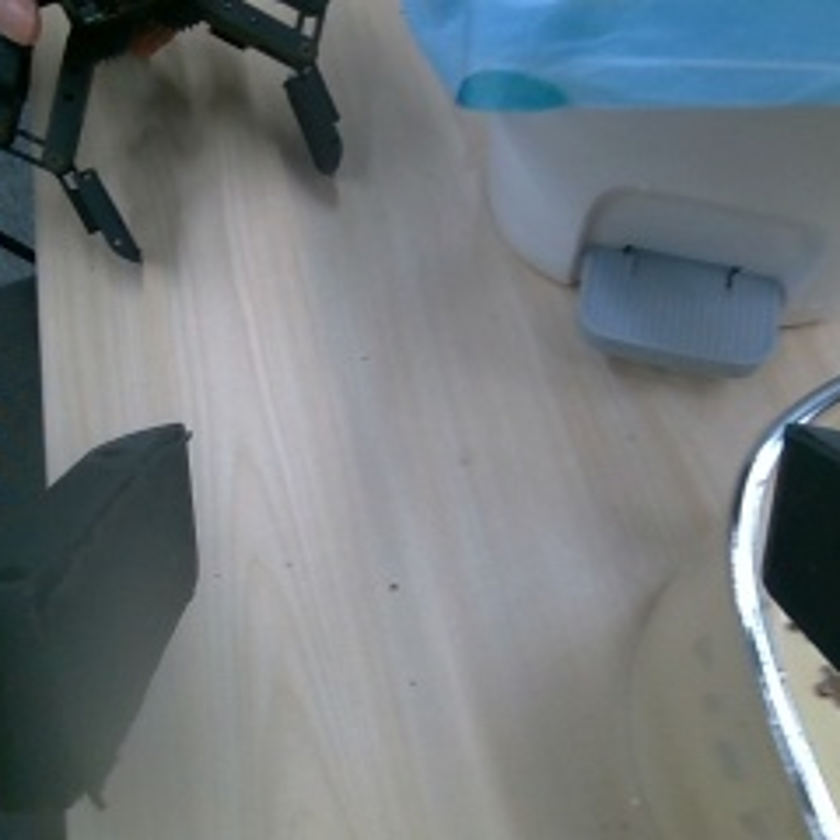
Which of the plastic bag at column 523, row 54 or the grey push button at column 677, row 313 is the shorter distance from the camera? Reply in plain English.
Between the plastic bag at column 523, row 54 and the grey push button at column 677, row 313, the lens is nearest to the plastic bag.
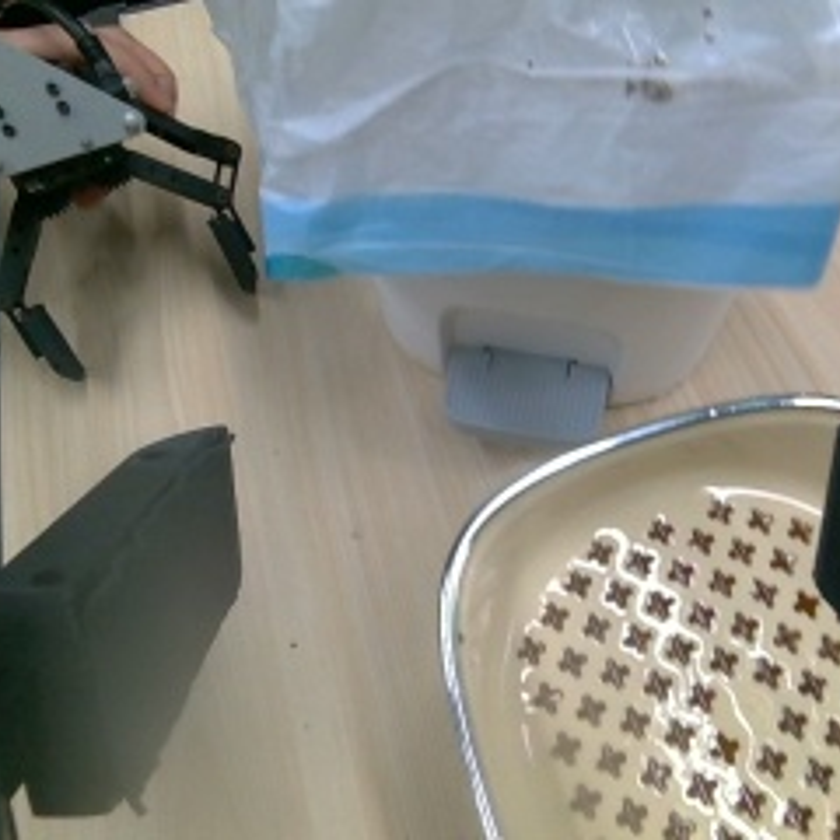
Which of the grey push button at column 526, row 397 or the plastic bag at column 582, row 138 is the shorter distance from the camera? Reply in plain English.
Between the grey push button at column 526, row 397 and the plastic bag at column 582, row 138, the lens is nearest to the plastic bag.
